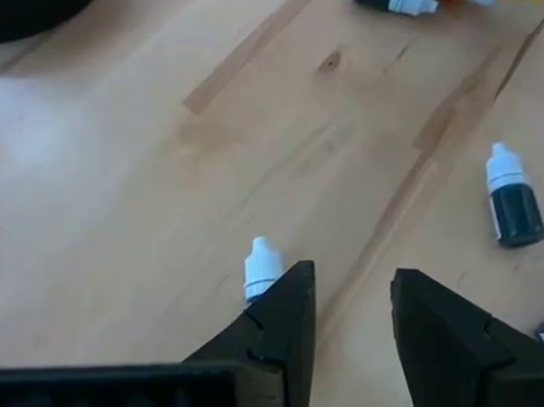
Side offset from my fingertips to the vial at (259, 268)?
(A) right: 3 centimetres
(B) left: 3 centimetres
B
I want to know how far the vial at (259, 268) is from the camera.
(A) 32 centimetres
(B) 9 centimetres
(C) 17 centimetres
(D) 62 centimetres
C
